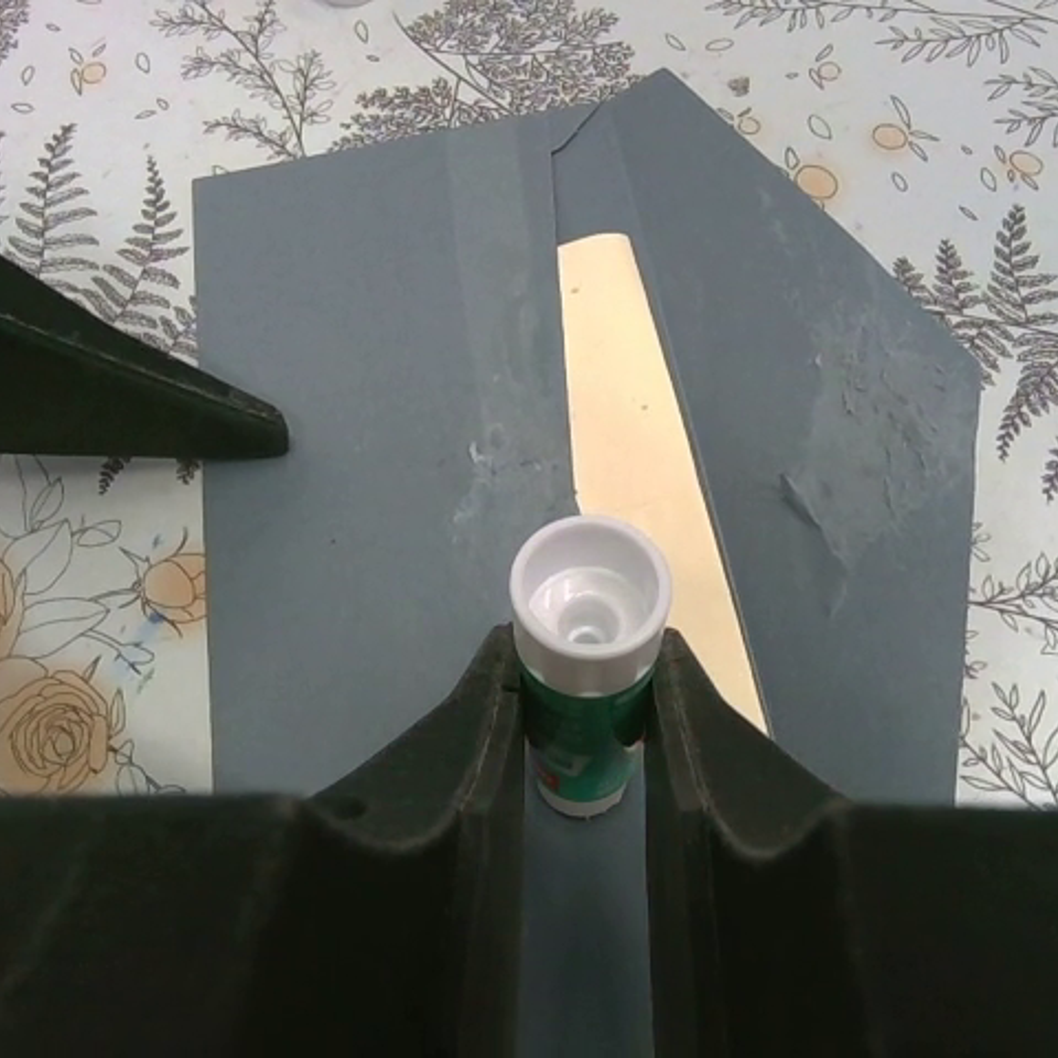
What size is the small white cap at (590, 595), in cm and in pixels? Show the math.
True size ≈ 2.2 cm
Edges: (590, 516), (590, 695)
Size in pixels = 695 − 516 = 179 px
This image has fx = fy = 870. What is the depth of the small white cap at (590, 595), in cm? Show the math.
Depth = focal length × true size ÷ size in pixels = 870 × 2.2 ÷ 179 = 10.7 cm
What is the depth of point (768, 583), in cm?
17.4
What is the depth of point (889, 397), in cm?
16.9
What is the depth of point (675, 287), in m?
0.203
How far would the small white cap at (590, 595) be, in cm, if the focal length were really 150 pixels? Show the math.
Depth = focal length × true size ÷ size in pixels = 150 × 2.2 ÷ 179 = 1.8 cm
